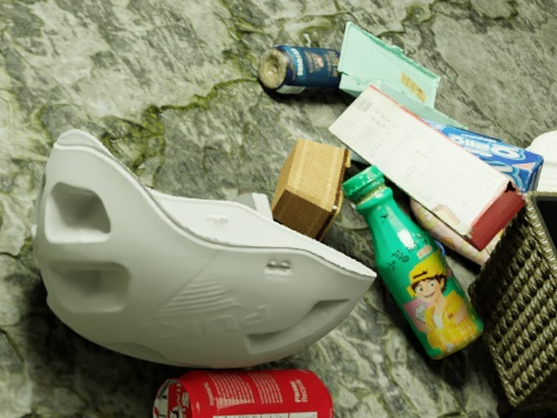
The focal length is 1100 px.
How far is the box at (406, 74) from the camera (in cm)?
136.0
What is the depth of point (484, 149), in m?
1.251
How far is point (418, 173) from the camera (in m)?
1.139
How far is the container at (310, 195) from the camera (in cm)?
117.8
